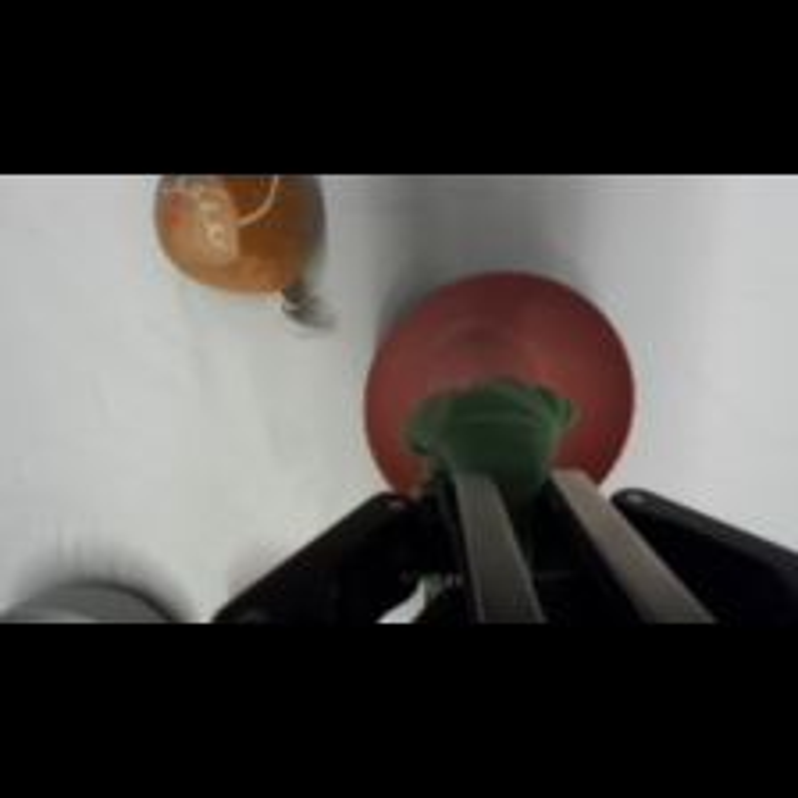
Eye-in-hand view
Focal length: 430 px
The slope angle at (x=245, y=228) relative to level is 23°.
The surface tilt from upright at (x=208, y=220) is 82°.
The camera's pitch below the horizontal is 78°.
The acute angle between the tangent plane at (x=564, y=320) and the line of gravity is 28°.
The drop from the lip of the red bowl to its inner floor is 5.1 cm.
